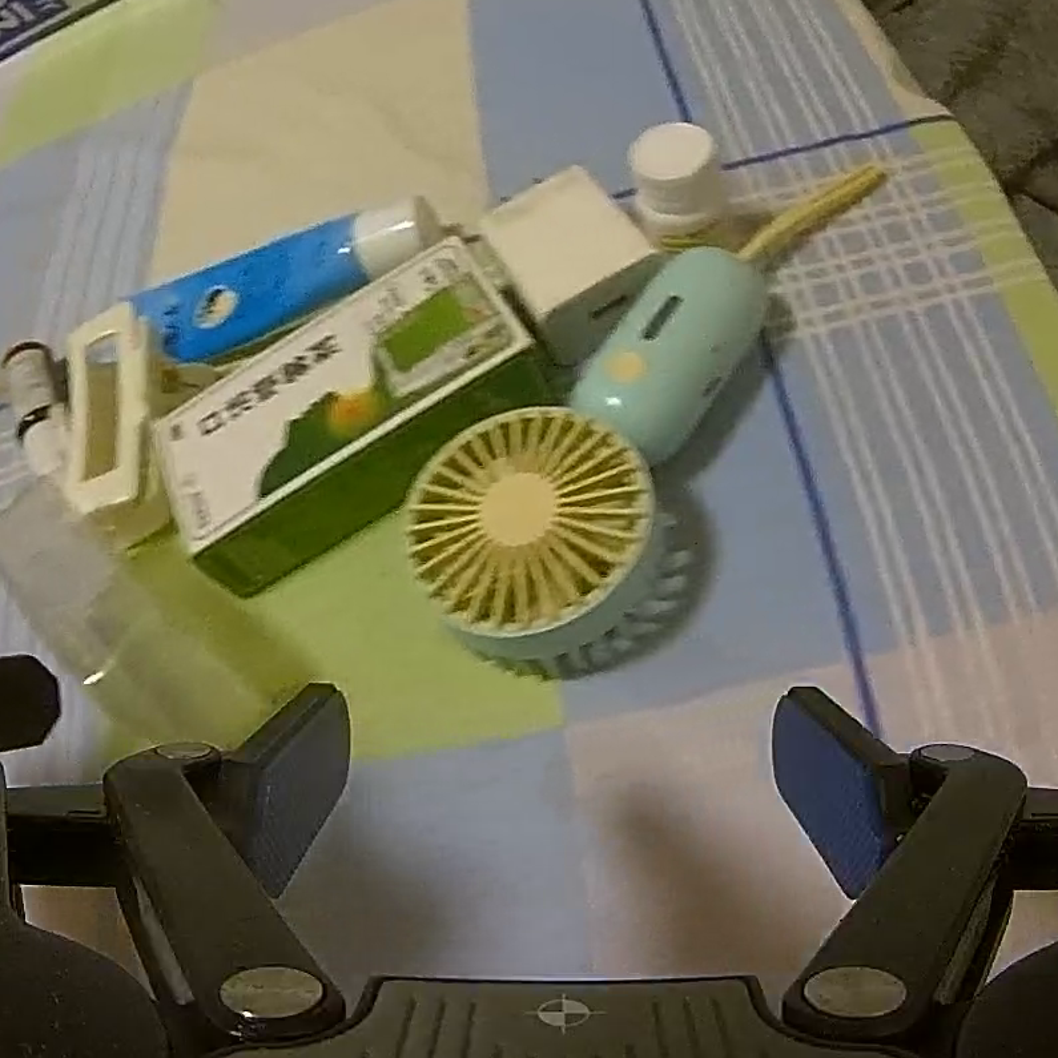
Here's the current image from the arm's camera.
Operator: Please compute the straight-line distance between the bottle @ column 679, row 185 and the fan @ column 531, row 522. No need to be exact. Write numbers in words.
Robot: eleven centimetres
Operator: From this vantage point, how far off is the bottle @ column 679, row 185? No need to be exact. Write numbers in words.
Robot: twenty-seven centimetres
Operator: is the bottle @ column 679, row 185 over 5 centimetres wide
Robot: no
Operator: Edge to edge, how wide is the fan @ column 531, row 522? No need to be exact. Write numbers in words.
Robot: six centimetres
